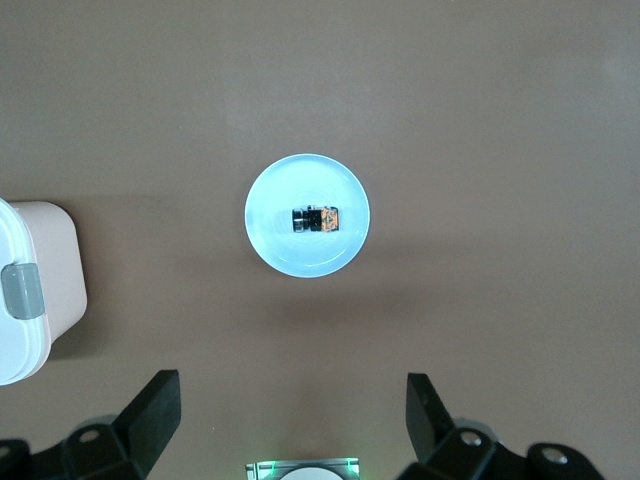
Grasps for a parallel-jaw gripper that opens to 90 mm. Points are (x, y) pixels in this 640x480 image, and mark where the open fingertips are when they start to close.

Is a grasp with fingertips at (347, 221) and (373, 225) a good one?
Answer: Yes

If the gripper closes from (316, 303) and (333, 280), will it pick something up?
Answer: No

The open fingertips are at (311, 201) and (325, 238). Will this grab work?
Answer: Yes

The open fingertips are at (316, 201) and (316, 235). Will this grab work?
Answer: Yes

